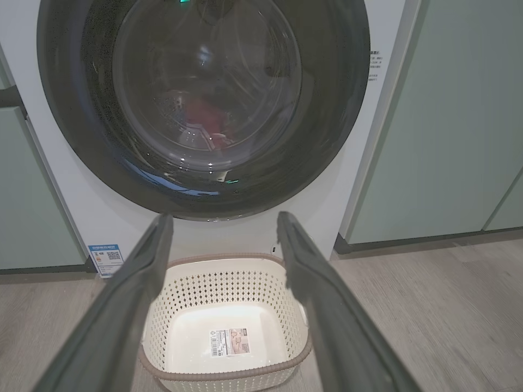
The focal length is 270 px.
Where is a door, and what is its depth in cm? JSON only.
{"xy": [64, 109], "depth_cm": 39.4}
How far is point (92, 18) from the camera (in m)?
0.35
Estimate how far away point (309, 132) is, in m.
0.47
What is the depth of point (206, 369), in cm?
52.0
